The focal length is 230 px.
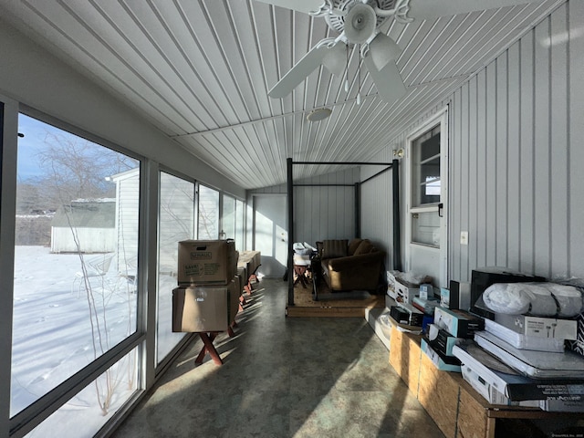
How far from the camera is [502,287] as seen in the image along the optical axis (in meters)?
1.34

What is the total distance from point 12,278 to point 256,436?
1662mm

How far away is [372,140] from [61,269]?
397 centimetres

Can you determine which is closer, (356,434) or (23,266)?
(23,266)

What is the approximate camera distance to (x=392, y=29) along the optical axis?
1.39 m

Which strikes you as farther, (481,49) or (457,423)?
(481,49)

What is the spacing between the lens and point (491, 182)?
1912mm

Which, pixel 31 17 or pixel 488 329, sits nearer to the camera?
pixel 31 17

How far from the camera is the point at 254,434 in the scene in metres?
1.57

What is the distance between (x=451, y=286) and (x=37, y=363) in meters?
2.74

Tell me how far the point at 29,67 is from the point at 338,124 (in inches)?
99.9

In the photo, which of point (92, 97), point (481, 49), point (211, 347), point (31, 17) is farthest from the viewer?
point (211, 347)

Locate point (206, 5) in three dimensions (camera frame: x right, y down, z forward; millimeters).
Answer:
(-381, -952, 1021)

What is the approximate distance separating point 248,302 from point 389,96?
12.6 ft

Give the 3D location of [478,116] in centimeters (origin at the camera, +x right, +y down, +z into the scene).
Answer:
(166, -91, 203)

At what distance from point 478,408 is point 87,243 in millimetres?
2542

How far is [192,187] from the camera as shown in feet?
9.47

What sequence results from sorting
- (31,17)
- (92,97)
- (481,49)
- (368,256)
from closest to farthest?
(31,17)
(92,97)
(481,49)
(368,256)

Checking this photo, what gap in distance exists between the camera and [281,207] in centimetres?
603

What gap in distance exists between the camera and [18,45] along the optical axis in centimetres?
102

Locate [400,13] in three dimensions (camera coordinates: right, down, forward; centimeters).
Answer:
(44, -84, 93)

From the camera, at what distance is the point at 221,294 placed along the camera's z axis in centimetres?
218

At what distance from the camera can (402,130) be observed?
3.38 m
